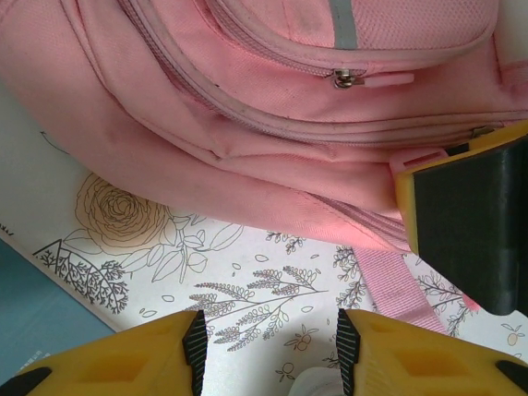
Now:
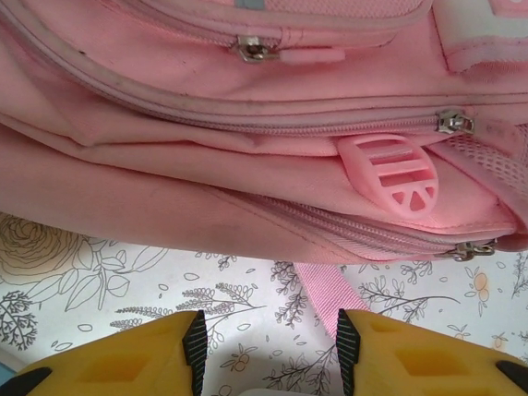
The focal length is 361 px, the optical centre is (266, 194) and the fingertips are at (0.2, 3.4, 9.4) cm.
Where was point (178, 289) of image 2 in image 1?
[249, 269]
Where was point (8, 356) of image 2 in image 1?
[105, 317]
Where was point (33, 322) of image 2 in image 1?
[125, 290]
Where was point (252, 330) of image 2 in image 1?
[314, 313]
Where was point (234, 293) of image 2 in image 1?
[299, 276]
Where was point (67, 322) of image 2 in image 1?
[153, 292]
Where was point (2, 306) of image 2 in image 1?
[100, 273]
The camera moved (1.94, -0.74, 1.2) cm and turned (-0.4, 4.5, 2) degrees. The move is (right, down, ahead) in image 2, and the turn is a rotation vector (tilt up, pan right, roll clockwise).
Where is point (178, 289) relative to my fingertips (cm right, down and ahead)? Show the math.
In image 1: (249, 269)
Lens distortion: small
Corrected for the turn = (249, 269) rotated by (0.4, -4.5, -2) degrees = (223, 268)
Shift in x = 223 − 178 = 45 px
Pixels from centre = 223 − 266 = -43 px
Depth = (focal length × move right − pixels from centre × move ahead) / shift = (361 × 1.94 − (-43) × 1.2) / 45 = (700.34 − (-51.6)) / 45 = 751.94 / 45 = 16.7 cm
Right of the camera = (x − centre x) × depth / focal length = (178 − 266) × 16.7 / 361 = -4.1 cm
Down from the camera = (y − centre y) × depth / focal length = (289 − 194) × 16.7 / 361 = 4.4 cm
From the fingertips = (right, down, depth) − fingertips = (-4.1, 4.4, 16.7) − (0.2, 3.4, 9.4) = (-4.3, 1.0, 7.3) cm
Would closing now pinch that exact spot? no
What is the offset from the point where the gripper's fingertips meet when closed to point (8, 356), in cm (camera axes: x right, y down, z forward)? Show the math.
In image 1: (105, 317)
Lens distortion: small
Corrected for the turn = (105, 317) rotated by (0.4, -4.5, -2) degrees = (75, 325)
Shift in x = 75 − 8 = 67 px
Pixels from centre = 75 − 266 = -191 px
Depth = (focal length × move right − pixels from centre × move ahead) / shift = (361 × 1.94 − (-191) × 1.2) / 67 = (700.34 − (-229.2)) / 67 = 929.54 / 67 = 13.9 cm
Right of the camera ≈ -10.1 cm
Down from the camera ≈ 6.3 cm
From the fingertips = (right, down, depth) − fingertips = (-10.1, 6.3, 13.9) − (0.2, 3.4, 9.4) = (-10.3, 2.9, 4.5) cm
Would closing now pinch that exact spot? no
